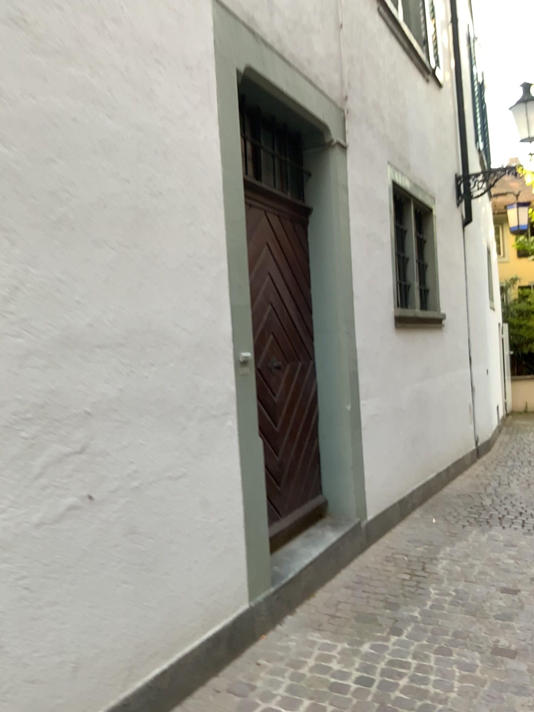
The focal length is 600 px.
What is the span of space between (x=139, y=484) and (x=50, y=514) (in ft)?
1.44

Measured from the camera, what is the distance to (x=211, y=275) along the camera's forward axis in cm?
282

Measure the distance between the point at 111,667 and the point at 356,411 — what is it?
2709 millimetres

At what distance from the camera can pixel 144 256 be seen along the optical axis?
2.39 m

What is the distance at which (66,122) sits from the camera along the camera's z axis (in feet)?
6.71

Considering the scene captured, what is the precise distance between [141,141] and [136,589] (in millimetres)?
1743

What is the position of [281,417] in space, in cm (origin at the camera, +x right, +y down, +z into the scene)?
(10, 45, 392)

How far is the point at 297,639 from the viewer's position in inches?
112

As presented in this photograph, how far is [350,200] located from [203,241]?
2.06 meters

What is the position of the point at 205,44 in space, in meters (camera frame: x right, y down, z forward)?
(-0.28, -1.43, 2.81)

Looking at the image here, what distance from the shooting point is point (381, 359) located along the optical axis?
489 cm

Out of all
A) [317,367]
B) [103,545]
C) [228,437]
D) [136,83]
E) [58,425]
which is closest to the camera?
[58,425]

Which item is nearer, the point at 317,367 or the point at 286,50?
the point at 286,50

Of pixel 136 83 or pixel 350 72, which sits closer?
pixel 136 83

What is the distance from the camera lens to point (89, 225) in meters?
2.12

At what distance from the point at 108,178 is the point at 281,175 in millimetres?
1998

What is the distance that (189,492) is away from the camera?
8.49 ft

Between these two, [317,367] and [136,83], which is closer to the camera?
[136,83]

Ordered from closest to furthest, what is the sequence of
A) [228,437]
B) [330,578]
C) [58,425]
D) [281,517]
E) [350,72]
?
[58,425]
[228,437]
[330,578]
[281,517]
[350,72]

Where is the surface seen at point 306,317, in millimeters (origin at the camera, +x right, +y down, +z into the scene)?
(290, -225, 4316)

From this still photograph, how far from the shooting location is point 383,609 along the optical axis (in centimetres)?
319

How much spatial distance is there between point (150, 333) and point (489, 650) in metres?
2.10

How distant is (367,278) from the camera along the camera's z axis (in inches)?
186
